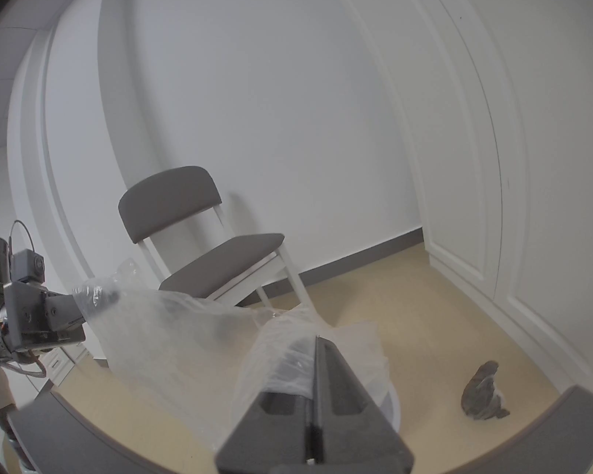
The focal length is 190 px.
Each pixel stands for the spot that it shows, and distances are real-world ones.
est. distance the spot at <288, 144> to the spot at <304, 236> - 441 mm
est. distance the spot at <426, 265> to the spot at <314, 290> - 574 mm
est. distance the spot at <367, 216> to the spot at <399, 286> - 367 mm
foreground pick, the spot at <399, 286> vs the spot at <367, 216> - the spot at <399, 286>
proximity winner the spot at <314, 290> vs the spot at <426, 265> - the spot at <426, 265>
the spot at <249, 196> camera distance - 891 mm
closer: the spot at <288, 144> or the spot at <304, 236> - the spot at <288, 144>
